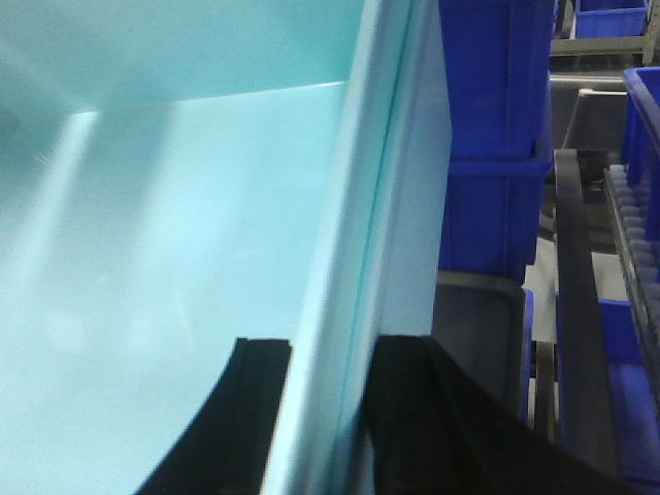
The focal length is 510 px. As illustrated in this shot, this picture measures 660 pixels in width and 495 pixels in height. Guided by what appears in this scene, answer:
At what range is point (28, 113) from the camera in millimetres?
306

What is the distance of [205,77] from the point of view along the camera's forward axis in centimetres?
25.3

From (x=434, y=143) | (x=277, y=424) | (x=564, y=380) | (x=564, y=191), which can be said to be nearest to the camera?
(x=277, y=424)

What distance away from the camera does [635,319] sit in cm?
58.4

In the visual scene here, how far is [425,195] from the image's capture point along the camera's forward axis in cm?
21.1

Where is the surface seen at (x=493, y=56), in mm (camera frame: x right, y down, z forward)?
(148, -158, 464)

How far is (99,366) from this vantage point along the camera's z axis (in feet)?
0.791

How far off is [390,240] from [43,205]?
22.9cm

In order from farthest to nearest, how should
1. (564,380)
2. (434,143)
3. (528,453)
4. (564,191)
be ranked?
(564,191) → (564,380) → (434,143) → (528,453)

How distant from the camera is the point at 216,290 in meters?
0.241

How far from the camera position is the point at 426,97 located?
0.655ft

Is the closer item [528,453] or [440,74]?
[528,453]

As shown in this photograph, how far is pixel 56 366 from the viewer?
0.813ft

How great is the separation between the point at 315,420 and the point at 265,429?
23 mm

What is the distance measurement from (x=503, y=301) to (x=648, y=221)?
0.187m

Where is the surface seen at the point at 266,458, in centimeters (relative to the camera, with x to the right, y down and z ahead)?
(-1.0, 3.6, 8.1)

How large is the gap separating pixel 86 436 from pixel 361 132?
7.68 inches

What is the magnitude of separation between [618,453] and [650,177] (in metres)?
0.321

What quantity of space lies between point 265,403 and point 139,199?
19.6 centimetres

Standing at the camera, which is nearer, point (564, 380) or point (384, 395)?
point (384, 395)

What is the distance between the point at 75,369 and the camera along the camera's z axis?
0.245m

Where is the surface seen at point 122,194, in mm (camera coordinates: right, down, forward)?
(-108, -19, 268)
